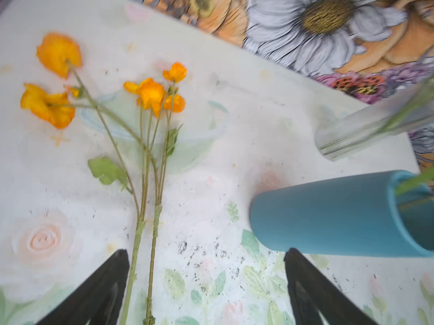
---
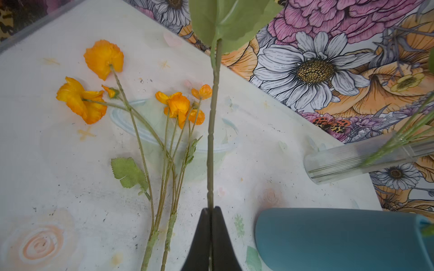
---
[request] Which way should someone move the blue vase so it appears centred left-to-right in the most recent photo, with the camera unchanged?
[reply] left
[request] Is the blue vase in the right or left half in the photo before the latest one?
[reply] right
